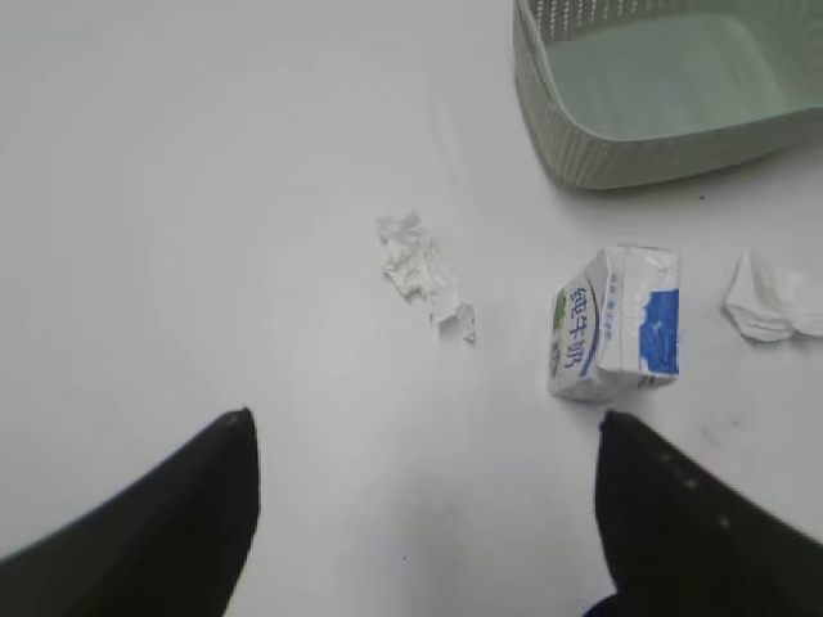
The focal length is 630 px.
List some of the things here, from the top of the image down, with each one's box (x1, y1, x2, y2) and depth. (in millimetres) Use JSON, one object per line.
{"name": "green plastic basket", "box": [514, 0, 823, 189], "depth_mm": 454}
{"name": "crumpled white tissue", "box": [377, 212, 476, 343], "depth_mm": 398}
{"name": "white blue milk carton", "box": [549, 247, 680, 402], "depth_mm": 304}
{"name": "crumpled white tissue", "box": [725, 253, 823, 342], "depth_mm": 394}

